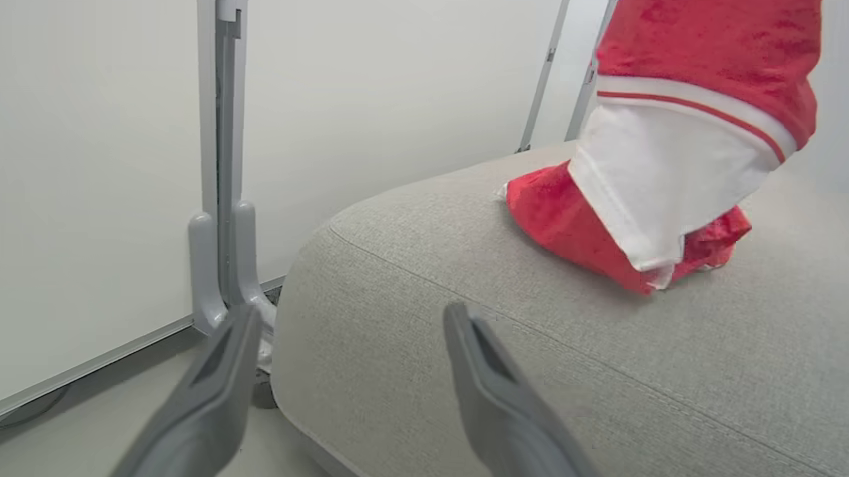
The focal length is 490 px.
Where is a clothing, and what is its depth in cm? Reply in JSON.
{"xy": [708, 37], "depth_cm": 30.1}
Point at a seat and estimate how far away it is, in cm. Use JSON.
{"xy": [677, 416], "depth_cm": 29.8}
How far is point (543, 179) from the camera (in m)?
0.415
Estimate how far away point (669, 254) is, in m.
0.337
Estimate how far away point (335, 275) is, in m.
0.451
